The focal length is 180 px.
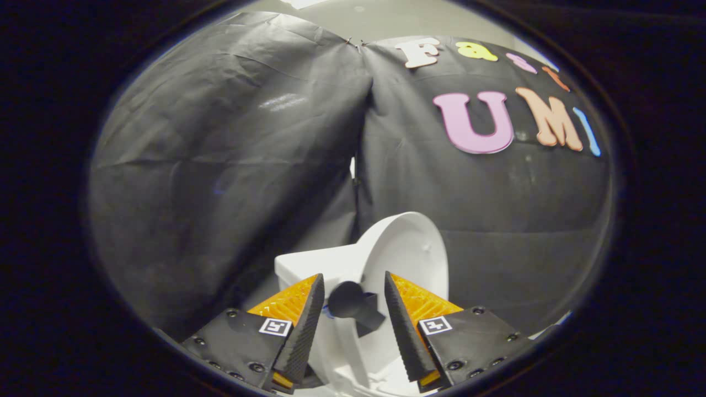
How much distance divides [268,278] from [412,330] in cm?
42.4

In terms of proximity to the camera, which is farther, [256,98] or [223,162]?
[256,98]

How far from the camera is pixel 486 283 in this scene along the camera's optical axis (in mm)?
469

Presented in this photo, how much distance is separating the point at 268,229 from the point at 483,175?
69.3 cm

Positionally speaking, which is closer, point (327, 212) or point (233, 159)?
point (233, 159)

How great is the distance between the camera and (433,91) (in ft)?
1.90

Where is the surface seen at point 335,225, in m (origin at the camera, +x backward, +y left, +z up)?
(-0.564, 0.068, -0.072)

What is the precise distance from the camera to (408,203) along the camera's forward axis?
632 mm

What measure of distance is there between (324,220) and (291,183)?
0.545 feet

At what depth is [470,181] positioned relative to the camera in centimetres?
53.7

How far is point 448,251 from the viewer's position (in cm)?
55.5

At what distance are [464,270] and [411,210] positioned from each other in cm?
32.4

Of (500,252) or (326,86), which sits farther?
(326,86)

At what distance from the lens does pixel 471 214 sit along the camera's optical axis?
0.53 meters

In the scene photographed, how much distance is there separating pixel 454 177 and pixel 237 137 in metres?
0.68

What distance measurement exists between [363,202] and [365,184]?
0.252 feet

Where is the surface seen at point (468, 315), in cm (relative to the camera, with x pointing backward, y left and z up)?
(-6.2, -5.7, -6.4)

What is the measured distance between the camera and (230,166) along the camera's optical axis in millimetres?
334

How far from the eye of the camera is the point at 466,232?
20.98 inches

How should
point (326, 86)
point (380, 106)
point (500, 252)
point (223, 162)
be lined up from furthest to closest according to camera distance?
1. point (380, 106)
2. point (326, 86)
3. point (500, 252)
4. point (223, 162)

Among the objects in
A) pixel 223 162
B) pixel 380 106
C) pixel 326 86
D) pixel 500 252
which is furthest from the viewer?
pixel 380 106

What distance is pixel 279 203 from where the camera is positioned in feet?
1.41

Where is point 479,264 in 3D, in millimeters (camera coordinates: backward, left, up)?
(-496, -429, -238)
